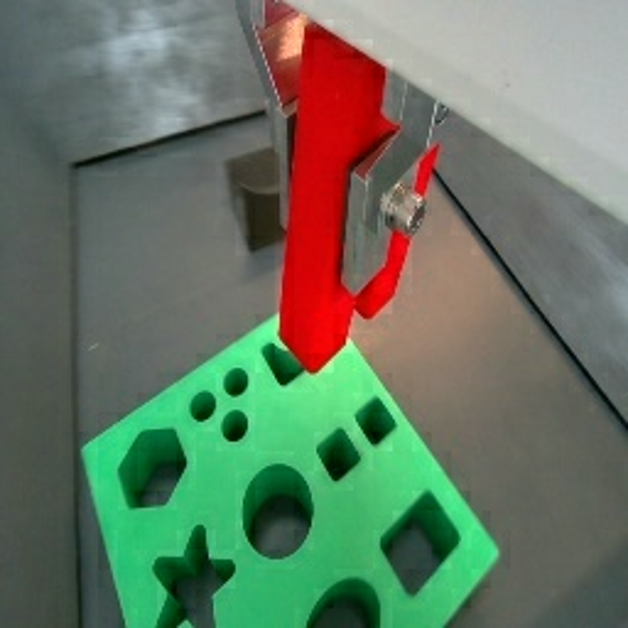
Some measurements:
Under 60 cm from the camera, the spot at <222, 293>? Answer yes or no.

Yes.

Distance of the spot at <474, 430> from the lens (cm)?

Roughly 36.9 cm.

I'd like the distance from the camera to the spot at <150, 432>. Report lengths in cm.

31.6 cm, roughly.

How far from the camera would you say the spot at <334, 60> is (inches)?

Depth: 3.8 in.

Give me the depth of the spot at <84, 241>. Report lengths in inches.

19.3 in or so.

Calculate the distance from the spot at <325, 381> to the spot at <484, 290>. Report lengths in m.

~0.238 m

